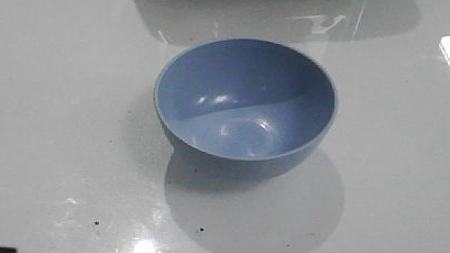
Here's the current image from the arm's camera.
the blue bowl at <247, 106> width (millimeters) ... 132
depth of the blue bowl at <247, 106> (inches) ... 18
